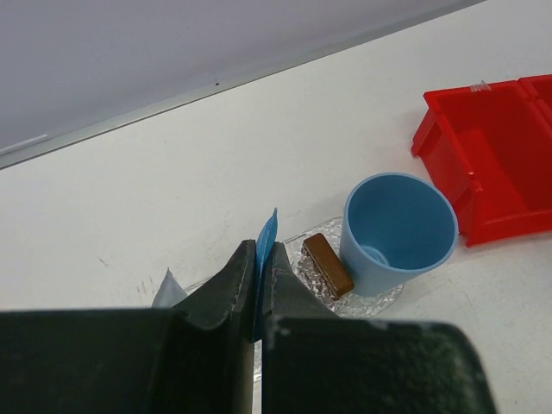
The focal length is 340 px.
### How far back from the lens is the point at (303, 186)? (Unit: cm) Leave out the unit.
43.1

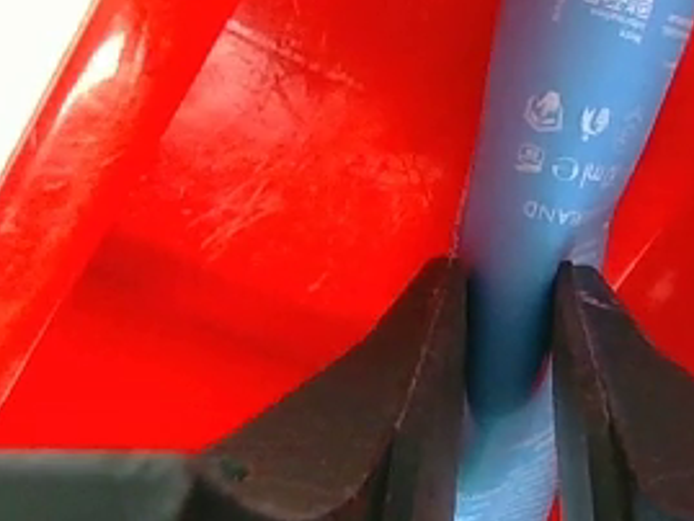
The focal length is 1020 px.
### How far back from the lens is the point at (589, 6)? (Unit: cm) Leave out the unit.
12.5

